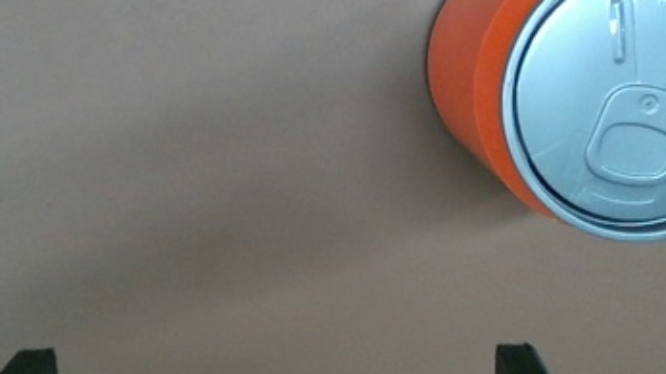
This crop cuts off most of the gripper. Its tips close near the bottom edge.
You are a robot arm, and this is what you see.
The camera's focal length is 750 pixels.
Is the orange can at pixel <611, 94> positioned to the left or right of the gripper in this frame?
Right
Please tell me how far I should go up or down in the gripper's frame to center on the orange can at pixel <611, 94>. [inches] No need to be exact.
Up 1 in
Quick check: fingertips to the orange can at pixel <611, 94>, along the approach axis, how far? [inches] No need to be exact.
10 in
